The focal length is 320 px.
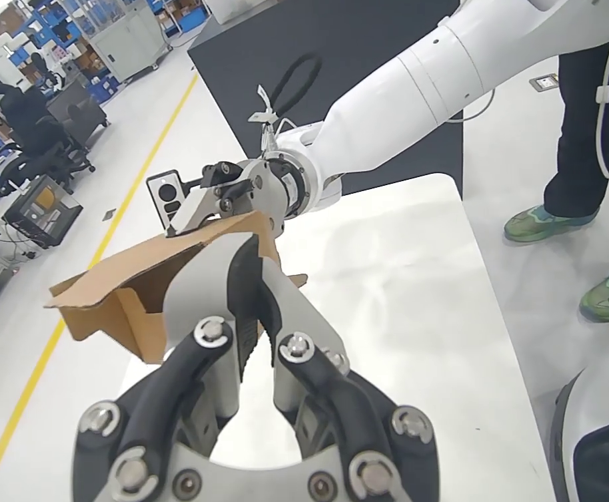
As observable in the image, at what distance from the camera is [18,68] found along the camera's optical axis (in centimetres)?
347.8

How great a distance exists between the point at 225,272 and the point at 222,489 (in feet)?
0.194

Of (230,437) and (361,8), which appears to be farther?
(361,8)

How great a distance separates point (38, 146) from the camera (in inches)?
118.70

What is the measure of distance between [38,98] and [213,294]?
4.524 m

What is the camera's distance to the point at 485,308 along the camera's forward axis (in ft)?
1.363

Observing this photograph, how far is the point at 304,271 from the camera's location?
1.793 ft

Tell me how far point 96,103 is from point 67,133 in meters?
0.948

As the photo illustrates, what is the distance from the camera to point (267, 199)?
0.911 ft

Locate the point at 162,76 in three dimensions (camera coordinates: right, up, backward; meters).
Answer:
(-2.072, 2.588, -4.449)

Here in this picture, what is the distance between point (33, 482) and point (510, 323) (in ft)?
6.631

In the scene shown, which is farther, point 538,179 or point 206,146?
point 206,146

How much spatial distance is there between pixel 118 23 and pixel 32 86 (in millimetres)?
2153

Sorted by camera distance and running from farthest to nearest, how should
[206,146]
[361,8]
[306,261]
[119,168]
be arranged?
[119,168] → [206,146] → [361,8] → [306,261]

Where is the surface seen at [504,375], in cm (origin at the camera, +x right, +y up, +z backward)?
(21.6, -13.5, -36.5)

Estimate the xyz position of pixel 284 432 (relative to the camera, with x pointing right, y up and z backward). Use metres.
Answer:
(-0.025, -0.235, -0.401)

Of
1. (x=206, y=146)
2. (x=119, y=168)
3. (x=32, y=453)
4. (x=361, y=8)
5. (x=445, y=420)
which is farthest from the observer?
(x=119, y=168)

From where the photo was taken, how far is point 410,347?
0.417 m

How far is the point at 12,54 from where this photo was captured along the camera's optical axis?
3.406 m

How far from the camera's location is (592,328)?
0.968 meters

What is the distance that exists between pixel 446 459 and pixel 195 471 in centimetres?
36.6

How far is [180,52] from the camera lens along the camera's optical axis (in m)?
4.969

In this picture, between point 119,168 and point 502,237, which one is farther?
point 119,168
